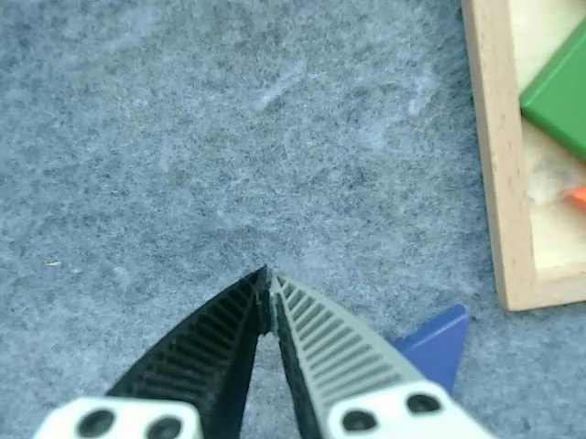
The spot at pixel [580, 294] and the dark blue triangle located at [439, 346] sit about 4.6 centimeters from each other.
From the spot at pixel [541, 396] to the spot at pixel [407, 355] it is 5.3 centimeters.
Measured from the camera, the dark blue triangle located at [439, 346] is 13.5 centimeters away.
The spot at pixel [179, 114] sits 13.3 centimeters from the camera.
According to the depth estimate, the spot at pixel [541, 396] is 14.5 centimeters from the camera.
